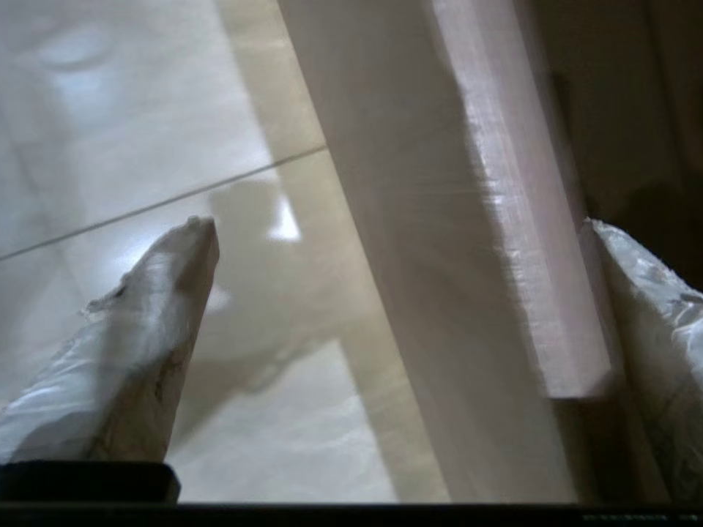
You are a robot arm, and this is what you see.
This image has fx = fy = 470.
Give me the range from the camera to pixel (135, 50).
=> about 17.9 in
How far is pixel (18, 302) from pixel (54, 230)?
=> about 3.1 in
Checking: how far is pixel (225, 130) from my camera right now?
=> about 18.4 in
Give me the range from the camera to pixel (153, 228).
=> about 19.1 in
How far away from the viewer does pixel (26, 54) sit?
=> about 17.8 in
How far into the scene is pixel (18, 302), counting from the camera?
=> about 18.4 in
